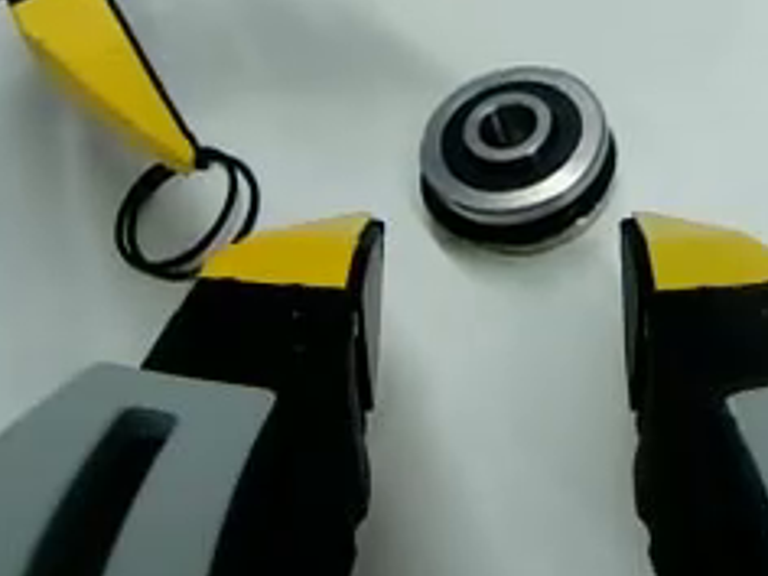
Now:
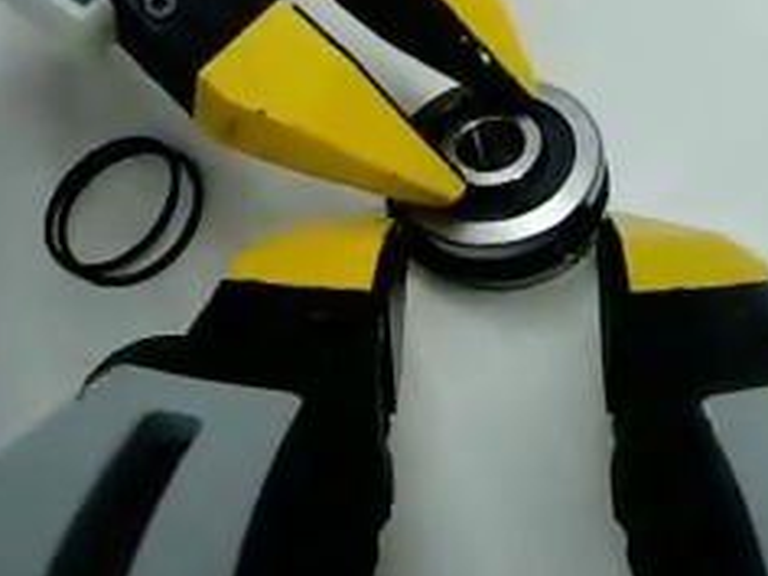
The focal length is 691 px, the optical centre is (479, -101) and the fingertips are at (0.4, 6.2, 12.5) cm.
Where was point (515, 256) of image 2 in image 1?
[528, 221]
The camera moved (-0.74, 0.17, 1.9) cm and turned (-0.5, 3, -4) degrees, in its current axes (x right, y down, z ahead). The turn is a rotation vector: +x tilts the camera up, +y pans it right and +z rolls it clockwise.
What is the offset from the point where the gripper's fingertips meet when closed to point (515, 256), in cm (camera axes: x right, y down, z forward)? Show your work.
In image 1: (528, 221)
Lens distortion: large, but it has little effect on this depth
With the camera's turn undone = (528, 221) rotated by (0.5, -3, 4) degrees = (469, 215)
Disparity in x = 469 - 515 = -46 px
Pixels from centre = 469 - 479 = -10 px
Depth = (focal length · move right - pixels from centre · move ahead) / disparity = (691 · (-0.74) - (-10) · 1.9) / (-46) = (-511.34 - (-19)) / (-46) = -492.34 / (-46) = 10.7 cm
Right of the camera ≈ 0.6 cm
Down from the camera ≈ 6.1 cm
From the fingertips = (right, down, depth) - fingertips = (0.6, 6.1, 10.7) - (0.4, 6.2, 12.5) = (0.2, -0.1, -1.8) cm
Is that point where the fingertips would close? yes
